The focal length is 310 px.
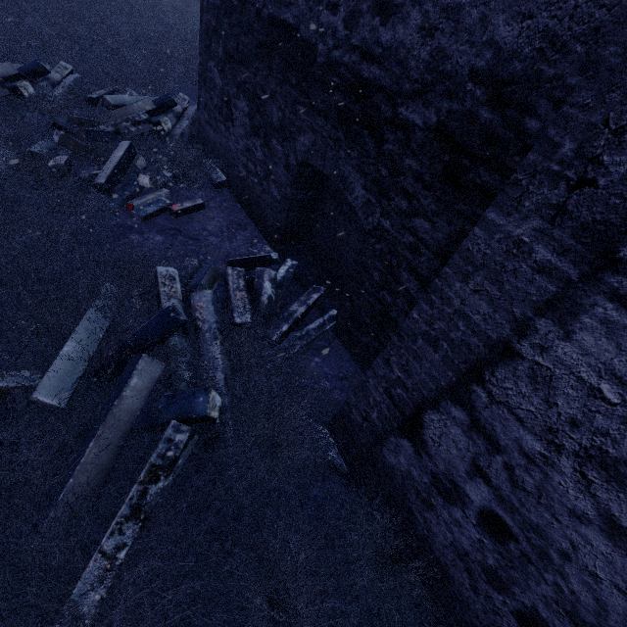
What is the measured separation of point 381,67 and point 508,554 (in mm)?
3231

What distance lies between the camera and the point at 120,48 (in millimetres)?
8109

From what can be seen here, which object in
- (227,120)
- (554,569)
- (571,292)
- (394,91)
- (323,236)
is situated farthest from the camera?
(227,120)

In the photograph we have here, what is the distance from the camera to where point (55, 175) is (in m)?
3.76

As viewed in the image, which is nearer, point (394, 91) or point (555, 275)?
point (555, 275)

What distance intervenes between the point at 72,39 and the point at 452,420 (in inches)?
424

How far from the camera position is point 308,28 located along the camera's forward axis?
297 centimetres

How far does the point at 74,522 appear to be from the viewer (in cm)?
179

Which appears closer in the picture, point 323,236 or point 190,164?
point 323,236

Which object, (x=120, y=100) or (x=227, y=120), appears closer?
(x=227, y=120)

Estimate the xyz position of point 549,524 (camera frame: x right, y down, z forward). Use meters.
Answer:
(1.00, 0.90, 1.33)

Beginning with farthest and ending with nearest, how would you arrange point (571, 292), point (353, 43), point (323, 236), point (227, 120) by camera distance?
1. point (227, 120)
2. point (323, 236)
3. point (353, 43)
4. point (571, 292)

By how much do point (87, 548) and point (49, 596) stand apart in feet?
0.91

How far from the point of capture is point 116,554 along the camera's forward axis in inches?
66.4

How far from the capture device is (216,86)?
4891mm

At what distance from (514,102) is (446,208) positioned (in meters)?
0.68

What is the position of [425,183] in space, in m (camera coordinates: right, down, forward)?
(0.84, -0.97, 2.35)

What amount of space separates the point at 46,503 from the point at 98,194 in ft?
11.2

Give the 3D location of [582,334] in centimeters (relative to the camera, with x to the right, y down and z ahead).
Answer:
(95, 7, 111)

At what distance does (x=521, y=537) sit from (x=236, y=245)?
414cm

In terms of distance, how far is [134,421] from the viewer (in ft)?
6.90

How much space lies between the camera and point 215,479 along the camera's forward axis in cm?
227

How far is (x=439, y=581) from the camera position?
1948 millimetres
